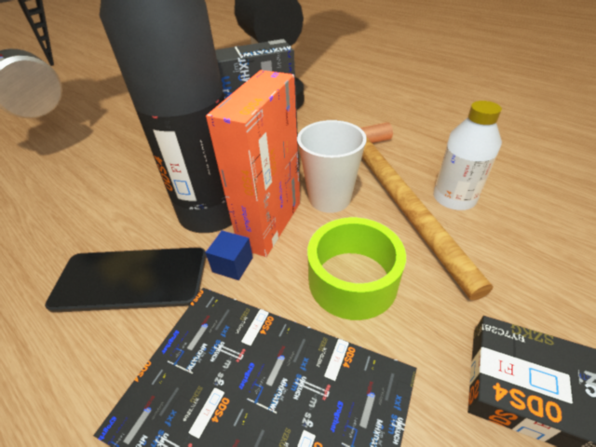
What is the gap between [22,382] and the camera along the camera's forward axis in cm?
31.5

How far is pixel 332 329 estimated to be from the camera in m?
0.339

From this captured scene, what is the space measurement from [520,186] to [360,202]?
0.215 metres

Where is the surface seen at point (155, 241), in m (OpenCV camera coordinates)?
(-0.171, 0.022, 0.430)

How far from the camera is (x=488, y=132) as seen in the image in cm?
38.2

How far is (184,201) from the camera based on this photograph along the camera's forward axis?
0.402 metres

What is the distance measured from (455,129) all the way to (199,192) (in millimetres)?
297

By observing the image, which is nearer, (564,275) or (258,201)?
(258,201)

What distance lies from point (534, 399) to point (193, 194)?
13.98 inches

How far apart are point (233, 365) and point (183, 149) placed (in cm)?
20.9

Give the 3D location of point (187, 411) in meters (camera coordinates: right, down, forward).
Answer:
(-0.088, 0.149, 0.283)

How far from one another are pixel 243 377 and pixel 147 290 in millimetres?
143

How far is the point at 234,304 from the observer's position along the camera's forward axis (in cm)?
35.2

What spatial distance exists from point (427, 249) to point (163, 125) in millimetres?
307

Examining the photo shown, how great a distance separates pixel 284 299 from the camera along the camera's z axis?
0.365 metres

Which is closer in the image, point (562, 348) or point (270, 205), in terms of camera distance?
point (562, 348)

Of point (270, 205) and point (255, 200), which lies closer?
point (255, 200)

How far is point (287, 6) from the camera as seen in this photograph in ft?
1.741

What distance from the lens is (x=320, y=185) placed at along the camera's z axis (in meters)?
0.419

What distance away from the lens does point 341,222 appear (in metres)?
0.373

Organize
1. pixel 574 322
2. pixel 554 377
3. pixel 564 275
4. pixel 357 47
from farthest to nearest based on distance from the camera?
pixel 357 47
pixel 564 275
pixel 574 322
pixel 554 377

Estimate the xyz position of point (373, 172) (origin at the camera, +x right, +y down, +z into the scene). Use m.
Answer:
(0.105, -0.070, 0.492)

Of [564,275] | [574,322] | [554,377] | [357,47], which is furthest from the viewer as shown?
[357,47]
